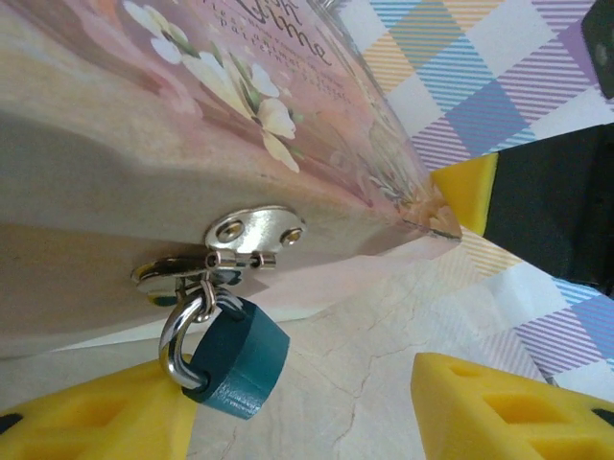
Please state the horizontal and vertical adjustment that aligns the gripper's axis with the silver hasp at (251, 230). Report lengths in meters. No need to be exact.

0.01 to the left; 0.04 up

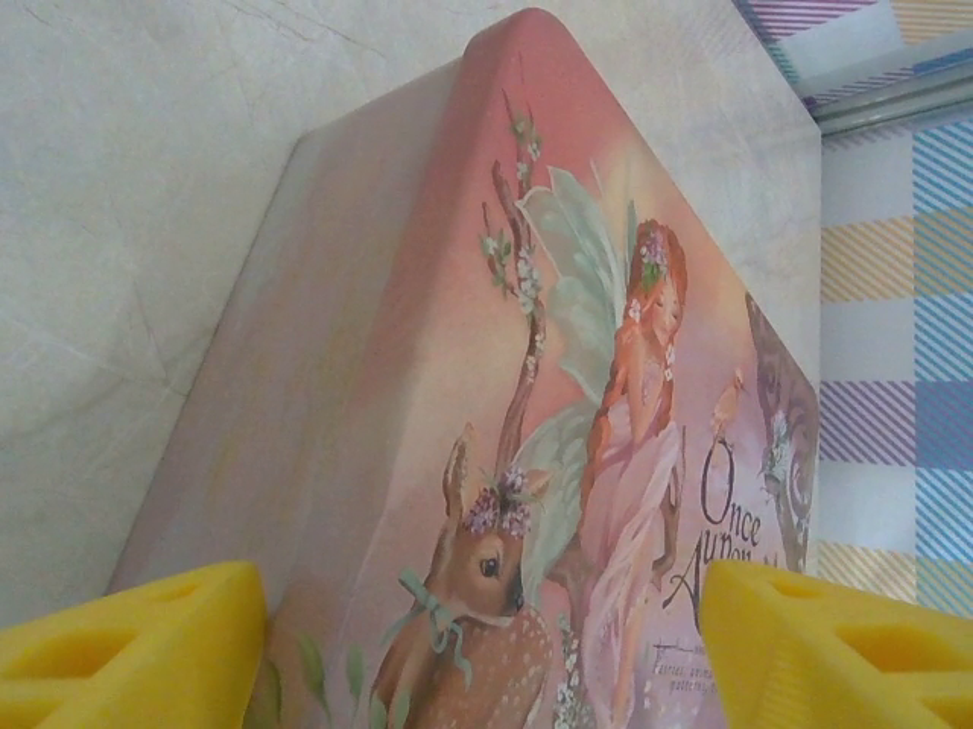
Please state the horizontal and vertical adjustment that aligns the gripper's axis with the pink tin at (502, 380). Report lengths in meters. No need to be exact.

0.00 to the right; 0.02 up

